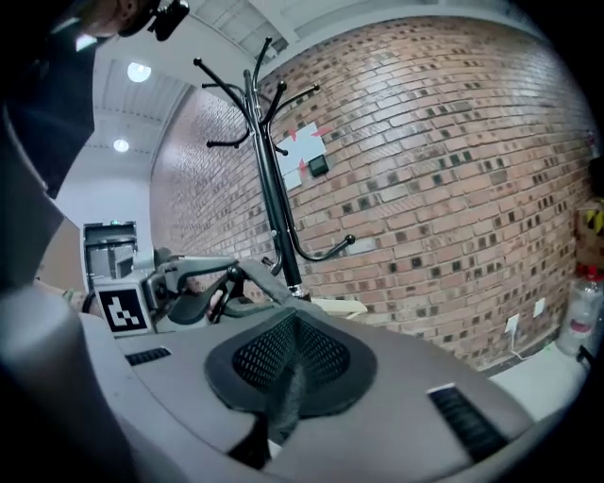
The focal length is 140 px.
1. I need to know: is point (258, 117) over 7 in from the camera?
Yes
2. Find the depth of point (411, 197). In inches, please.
Approx. 19.4 in
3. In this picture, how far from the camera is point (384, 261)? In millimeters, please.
Approx. 570 mm
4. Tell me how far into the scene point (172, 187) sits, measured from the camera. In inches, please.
Approx. 73.6 in
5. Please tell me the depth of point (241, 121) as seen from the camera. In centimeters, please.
Approx. 93.3 cm
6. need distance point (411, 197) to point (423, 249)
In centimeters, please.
Approx. 22.3 cm
